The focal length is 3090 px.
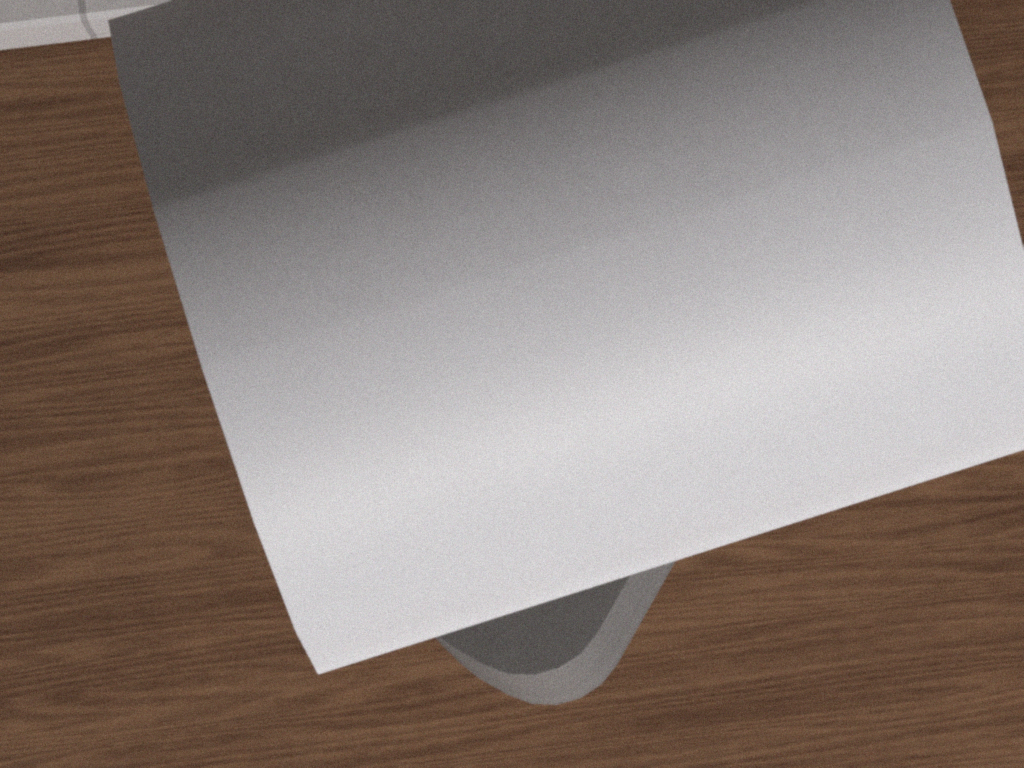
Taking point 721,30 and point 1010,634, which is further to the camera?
point 1010,634

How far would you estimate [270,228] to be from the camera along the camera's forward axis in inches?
16.67

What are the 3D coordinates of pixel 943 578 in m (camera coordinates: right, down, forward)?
(0.260, 0.117, 1.867)

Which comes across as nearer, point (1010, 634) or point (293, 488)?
point (293, 488)

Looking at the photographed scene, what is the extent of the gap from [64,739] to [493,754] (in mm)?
258

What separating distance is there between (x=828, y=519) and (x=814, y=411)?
1443 millimetres

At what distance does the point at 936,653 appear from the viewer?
186.1cm

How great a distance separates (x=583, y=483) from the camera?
43.8 centimetres

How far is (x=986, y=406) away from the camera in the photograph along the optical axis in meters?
0.447

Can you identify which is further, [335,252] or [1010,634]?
[1010,634]

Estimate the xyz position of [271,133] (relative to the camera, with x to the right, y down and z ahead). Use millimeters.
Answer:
(-33, -35, 428)

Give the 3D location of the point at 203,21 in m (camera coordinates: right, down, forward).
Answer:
(-0.045, -0.052, 0.448)

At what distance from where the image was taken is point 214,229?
16.68 inches

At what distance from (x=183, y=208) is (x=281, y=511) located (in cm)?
4.4

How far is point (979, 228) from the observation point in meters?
0.429

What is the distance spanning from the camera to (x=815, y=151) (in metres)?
0.424

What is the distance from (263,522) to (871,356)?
88mm

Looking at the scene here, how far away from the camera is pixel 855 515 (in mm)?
1873

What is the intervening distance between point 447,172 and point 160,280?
1485 millimetres

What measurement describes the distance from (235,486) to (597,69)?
4.811ft

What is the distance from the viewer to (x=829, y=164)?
0.424 metres
